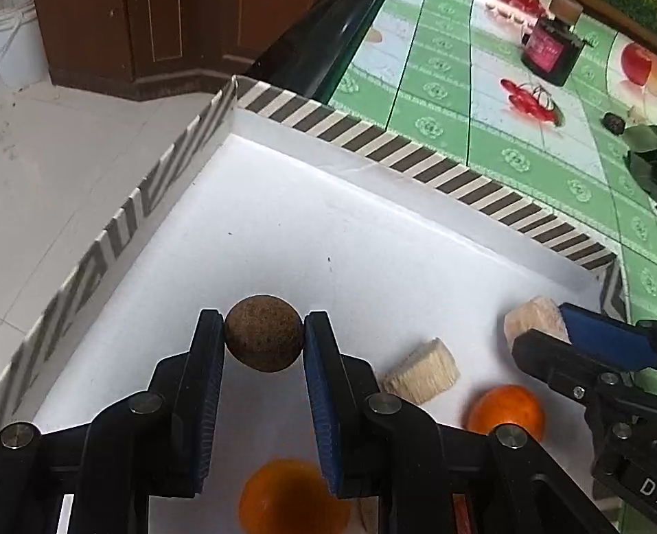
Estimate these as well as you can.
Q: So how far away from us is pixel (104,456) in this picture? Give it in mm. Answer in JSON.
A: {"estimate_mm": 62}
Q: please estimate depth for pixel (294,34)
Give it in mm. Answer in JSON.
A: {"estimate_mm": 326}
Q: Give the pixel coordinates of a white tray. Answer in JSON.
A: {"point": [417, 160]}
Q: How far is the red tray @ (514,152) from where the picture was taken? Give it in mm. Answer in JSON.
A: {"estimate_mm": null}
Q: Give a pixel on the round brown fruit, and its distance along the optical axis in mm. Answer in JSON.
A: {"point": [264, 334], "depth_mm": 115}
